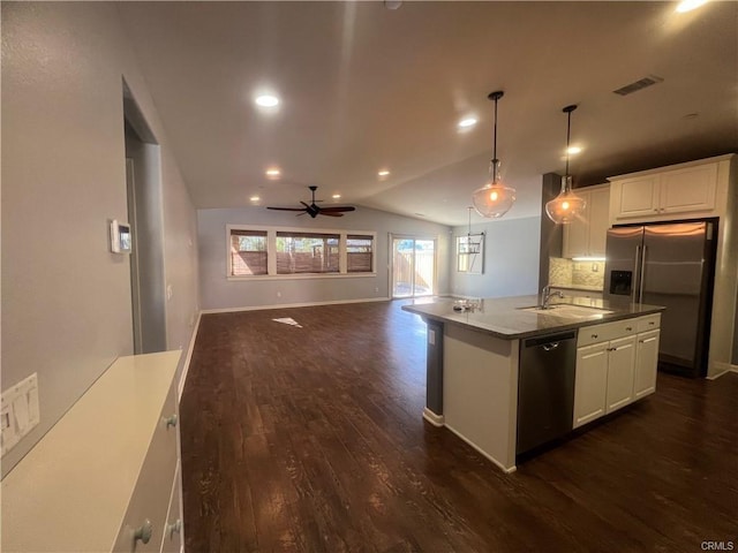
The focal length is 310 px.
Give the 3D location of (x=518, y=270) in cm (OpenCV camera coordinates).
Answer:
(397, -17, 833)

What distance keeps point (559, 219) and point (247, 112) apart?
10.1ft

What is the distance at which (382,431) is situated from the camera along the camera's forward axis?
2496mm

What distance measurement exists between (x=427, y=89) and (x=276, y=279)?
21.6 ft

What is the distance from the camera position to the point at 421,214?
931 cm

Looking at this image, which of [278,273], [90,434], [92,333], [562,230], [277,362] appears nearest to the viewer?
[90,434]

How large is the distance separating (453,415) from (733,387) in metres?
3.35

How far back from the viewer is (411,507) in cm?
174

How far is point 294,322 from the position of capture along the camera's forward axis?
652 centimetres

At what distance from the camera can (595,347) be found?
239cm

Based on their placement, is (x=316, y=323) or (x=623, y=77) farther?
(x=316, y=323)

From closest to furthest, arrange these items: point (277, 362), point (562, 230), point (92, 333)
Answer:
point (92, 333)
point (277, 362)
point (562, 230)

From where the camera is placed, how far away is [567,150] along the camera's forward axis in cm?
362

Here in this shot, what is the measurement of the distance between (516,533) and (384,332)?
4083 millimetres

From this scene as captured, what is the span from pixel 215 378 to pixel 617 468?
146 inches

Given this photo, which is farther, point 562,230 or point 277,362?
point 562,230

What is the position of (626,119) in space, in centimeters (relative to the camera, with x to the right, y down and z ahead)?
(251, -153, 305)

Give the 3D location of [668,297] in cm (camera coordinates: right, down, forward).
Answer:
(358, 26, 374)

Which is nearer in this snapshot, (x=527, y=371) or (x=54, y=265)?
(x=54, y=265)

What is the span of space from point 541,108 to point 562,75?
0.60 meters

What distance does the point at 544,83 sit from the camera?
7.77 feet

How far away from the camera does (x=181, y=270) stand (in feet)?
11.9

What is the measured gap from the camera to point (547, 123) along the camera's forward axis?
3.19m
